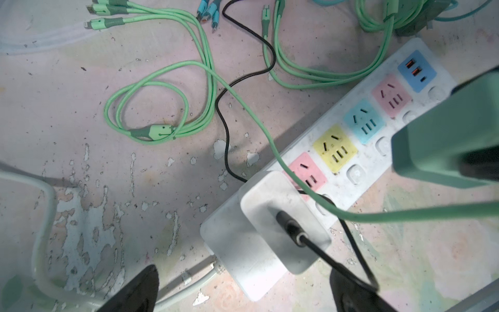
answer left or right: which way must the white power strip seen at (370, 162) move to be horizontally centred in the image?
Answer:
left
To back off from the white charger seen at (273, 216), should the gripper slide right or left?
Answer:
left
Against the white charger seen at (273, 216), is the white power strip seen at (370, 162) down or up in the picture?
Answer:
up
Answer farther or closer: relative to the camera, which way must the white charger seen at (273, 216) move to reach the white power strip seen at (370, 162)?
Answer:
farther
